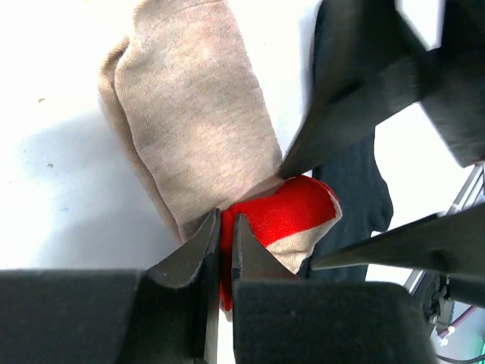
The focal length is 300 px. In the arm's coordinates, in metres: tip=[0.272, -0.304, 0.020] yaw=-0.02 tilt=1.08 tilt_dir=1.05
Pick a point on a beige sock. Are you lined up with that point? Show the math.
Beige sock: pixel (189, 114)
Spot straight below the gripper: (229, 219)
Error right in the picture ≈ -0.023 m
Error up in the picture ≈ 0.050 m
Picture right, in the arm's axes = (cos(yaw), sin(yaw)) = (cos(-0.02), sin(-0.02)) = (1.000, -0.020)
Picture up, in the arm's axes = (-sin(yaw), cos(yaw)) = (0.020, 1.000)
Move = error right × picture right + error up × picture up = -0.023 × (1.000, -0.020) + 0.050 × (0.020, 1.000) = (-0.022, 0.050) m
Goal = tip + move = (0.272, -0.304) + (-0.022, 0.050) = (0.250, -0.254) m
Length of the move = √((-0.022)² + 0.050²) = 0.055 m
Lined up (within 0.02 m)? 0.055 ≥ 0.02, so no
